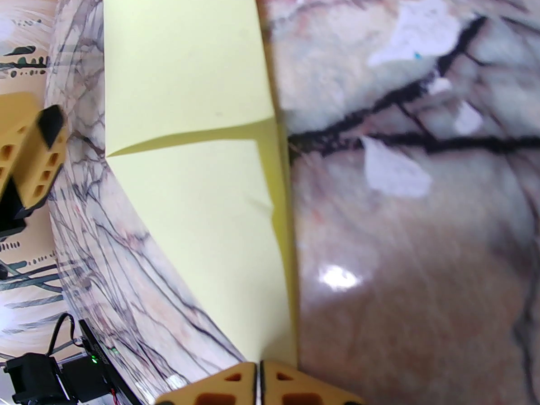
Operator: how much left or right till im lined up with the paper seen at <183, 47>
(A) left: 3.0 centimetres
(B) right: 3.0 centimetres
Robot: A
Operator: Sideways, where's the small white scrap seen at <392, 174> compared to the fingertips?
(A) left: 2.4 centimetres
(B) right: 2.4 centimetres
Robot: B
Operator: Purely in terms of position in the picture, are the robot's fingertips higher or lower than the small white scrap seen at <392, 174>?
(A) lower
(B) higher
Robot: A
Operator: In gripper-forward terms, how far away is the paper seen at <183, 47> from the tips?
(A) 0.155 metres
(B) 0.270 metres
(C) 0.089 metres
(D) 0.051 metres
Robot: D
